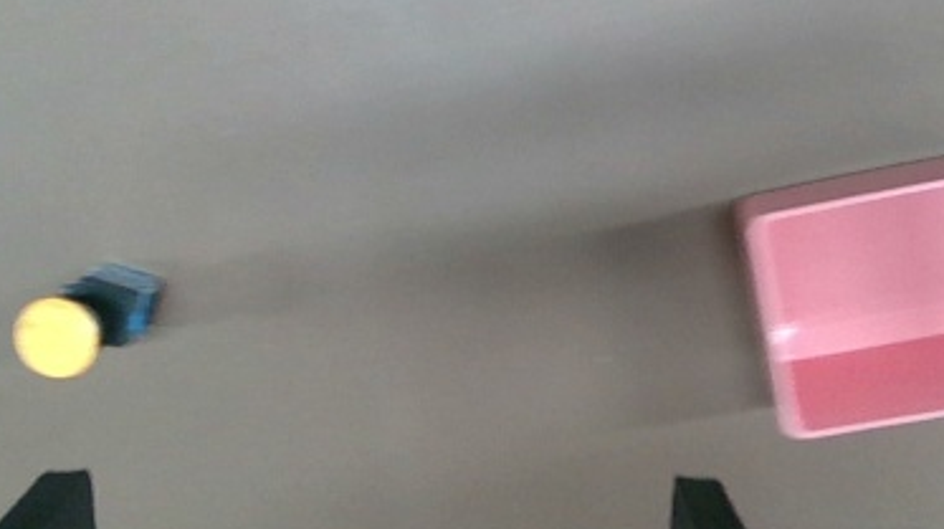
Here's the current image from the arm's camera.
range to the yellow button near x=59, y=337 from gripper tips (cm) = 34.7
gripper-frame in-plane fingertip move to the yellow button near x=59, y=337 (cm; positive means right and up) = -17.4, -6.5
